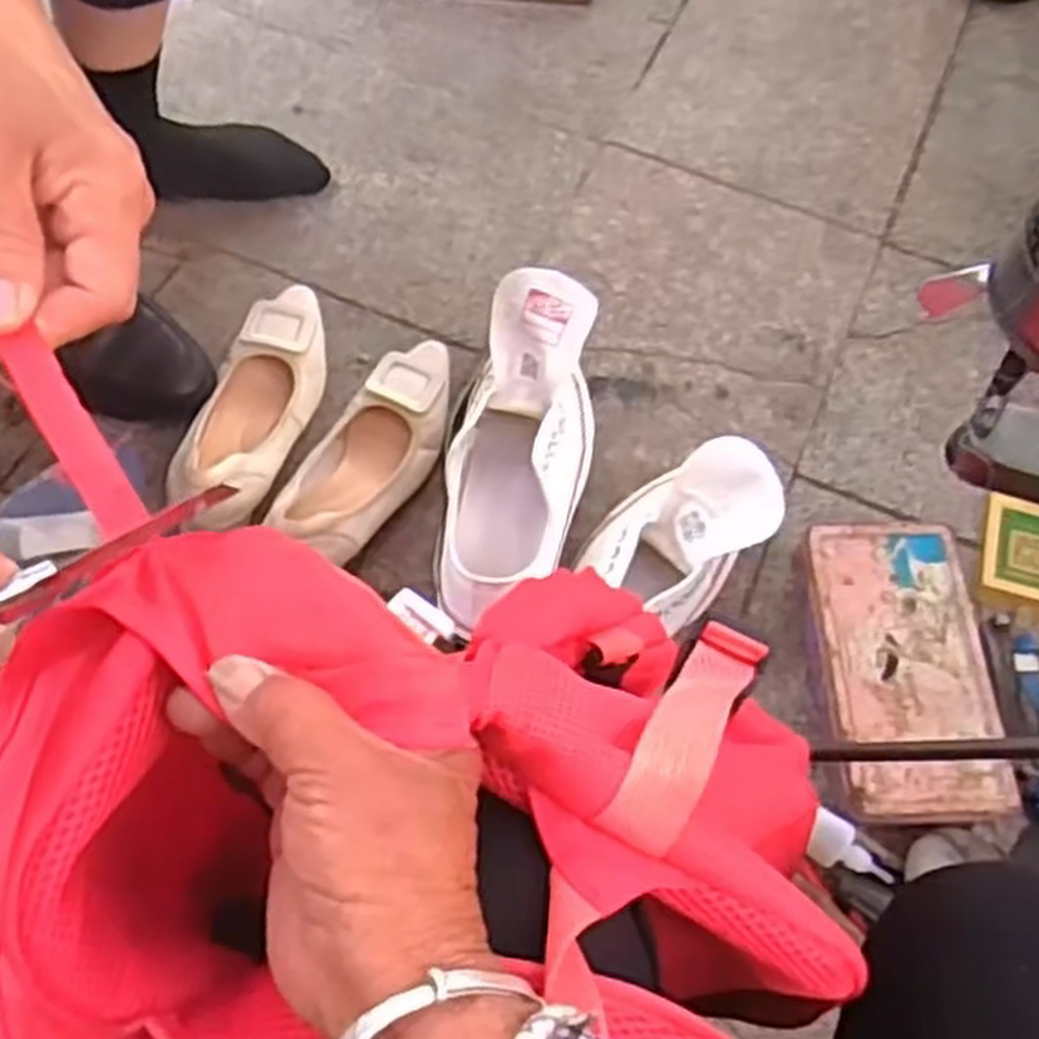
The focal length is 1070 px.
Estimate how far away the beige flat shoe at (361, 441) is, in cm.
84.6
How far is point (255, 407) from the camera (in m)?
0.827
